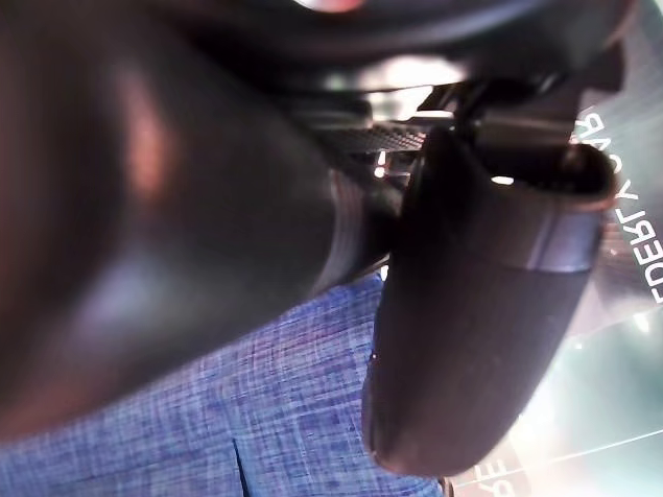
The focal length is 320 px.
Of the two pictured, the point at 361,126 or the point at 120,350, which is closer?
the point at 120,350

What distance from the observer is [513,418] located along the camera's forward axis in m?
0.060

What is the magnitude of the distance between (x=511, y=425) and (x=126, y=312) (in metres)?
0.070

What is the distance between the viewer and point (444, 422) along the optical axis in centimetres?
6.2

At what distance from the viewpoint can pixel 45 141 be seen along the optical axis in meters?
0.031

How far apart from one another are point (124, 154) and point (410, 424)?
68mm

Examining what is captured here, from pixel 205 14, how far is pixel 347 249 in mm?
41

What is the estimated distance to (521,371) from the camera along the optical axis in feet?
0.177

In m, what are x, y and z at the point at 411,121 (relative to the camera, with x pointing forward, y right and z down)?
(0.075, 0.019, -0.030)

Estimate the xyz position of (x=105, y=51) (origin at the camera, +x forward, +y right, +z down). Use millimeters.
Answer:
(33, -22, -19)

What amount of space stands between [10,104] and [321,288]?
0.047m

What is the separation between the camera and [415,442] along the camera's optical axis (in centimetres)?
6.7

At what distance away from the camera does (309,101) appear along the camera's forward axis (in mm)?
56

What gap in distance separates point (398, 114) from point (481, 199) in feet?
0.108

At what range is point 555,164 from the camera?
5.3 centimetres

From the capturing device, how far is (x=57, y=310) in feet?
0.100

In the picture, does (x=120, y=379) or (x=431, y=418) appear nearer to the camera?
(x=120, y=379)

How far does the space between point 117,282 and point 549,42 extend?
6.2cm

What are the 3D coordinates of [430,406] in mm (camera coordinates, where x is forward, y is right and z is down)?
(62, 20, 32)

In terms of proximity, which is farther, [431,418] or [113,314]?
[431,418]

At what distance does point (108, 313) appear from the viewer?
0.104ft
